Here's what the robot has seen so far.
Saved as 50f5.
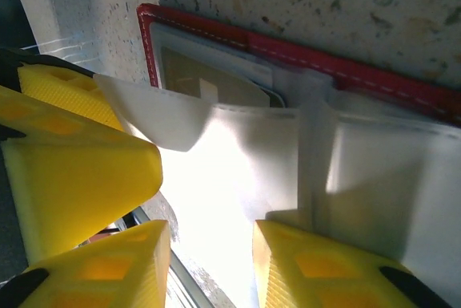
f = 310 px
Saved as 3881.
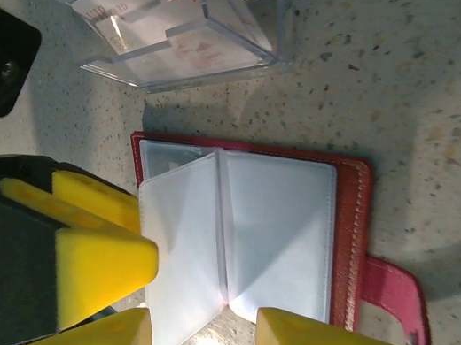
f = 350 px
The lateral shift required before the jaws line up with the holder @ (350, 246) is 0.060 meters right.
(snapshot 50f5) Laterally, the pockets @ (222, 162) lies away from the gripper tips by 0.003 meters right.
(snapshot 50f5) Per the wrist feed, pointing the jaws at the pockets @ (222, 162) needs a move up.
